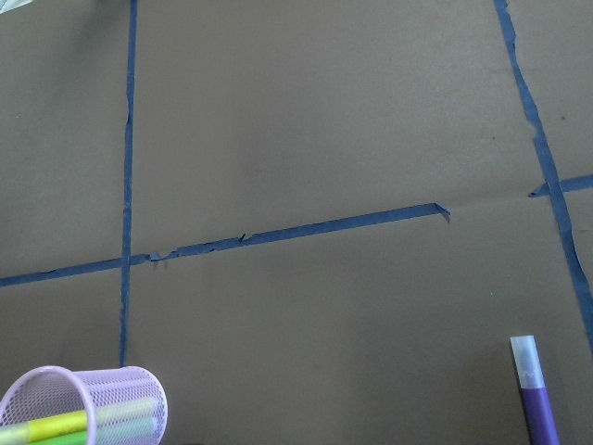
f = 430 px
**Question:** State how much farther from the camera pixel x=375, y=100 is than pixel x=513, y=232.
(a) 0.04 meters
(b) 0.07 meters
**Answer:** b

**Question:** Can you measure pixel x=513, y=232 to pixel x=395, y=349?
(a) 0.05 meters
(b) 0.03 meters
(c) 0.08 meters
(d) 0.13 meters
**Answer:** d

**Question:** Quick check: how far is pixel x=481, y=158 from pixel x=375, y=100?
(a) 0.18 meters
(b) 0.11 meters
**Answer:** b

**Question:** I want the one farther from the camera, pixel x=179, y=264 or pixel x=406, y=377.
(a) pixel x=179, y=264
(b) pixel x=406, y=377
**Answer:** a

**Question:** i need the depth for pixel x=395, y=349
(a) 0.34 meters
(b) 0.24 meters
(c) 0.48 meters
**Answer:** a

**Question:** Can you tell how far pixel x=449, y=384 is from the camera?
(a) 0.60 meters
(b) 0.17 meters
(c) 0.32 meters
(d) 0.09 meters
**Answer:** c

**Question:** For this image, determine the depth of pixel x=481, y=158.
(a) 1.71 meters
(b) 0.36 meters
(c) 1.02 meters
(d) 0.61 meters
**Answer:** b

**Question:** Between pixel x=179, y=264 and pixel x=449, y=384, how far is it?
(a) 0.26 meters
(b) 0.15 meters
(c) 0.05 meters
(d) 0.08 meters
**Answer:** a

